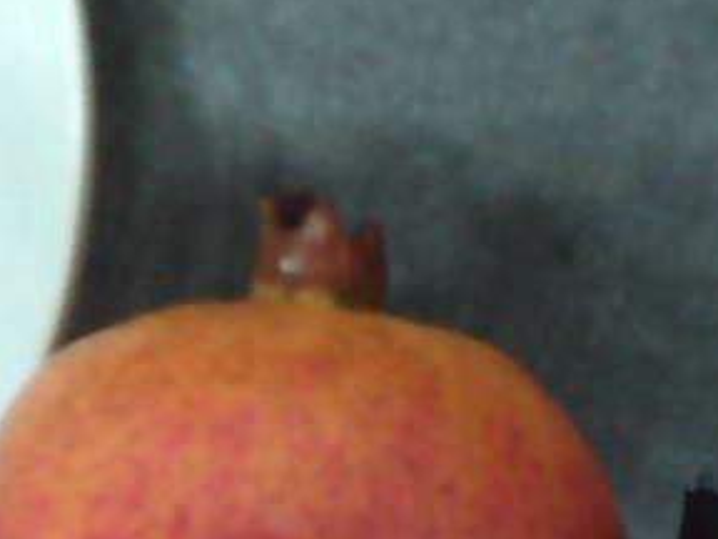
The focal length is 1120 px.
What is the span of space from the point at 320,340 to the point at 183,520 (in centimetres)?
2.3

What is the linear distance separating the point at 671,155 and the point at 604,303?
2.2cm

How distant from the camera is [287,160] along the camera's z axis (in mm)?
169

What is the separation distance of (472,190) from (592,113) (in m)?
0.02

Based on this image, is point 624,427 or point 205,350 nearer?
point 205,350

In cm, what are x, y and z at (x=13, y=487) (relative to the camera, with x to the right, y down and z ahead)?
(-3.2, 2.0, 10.4)

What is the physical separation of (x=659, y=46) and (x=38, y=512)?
0.348 feet

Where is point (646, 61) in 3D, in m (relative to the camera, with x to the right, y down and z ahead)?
(0.040, -0.029, 0.160)

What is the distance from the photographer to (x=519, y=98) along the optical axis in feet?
0.53

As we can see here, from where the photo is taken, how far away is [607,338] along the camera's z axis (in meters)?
0.16

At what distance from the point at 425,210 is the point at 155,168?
0.139ft

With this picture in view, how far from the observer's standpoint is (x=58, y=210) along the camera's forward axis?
0.16 meters

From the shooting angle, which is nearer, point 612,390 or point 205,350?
point 205,350

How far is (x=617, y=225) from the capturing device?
0.16 metres

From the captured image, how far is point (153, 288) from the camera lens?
0.562 ft

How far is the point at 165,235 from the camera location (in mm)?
171

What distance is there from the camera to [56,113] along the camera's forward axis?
6.43 inches

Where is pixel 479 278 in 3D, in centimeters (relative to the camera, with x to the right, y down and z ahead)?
(1.7, 0.1, 16.2)

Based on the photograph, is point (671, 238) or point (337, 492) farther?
point (671, 238)

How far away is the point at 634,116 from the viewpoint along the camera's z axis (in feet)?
0.52

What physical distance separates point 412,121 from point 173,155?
0.122 ft
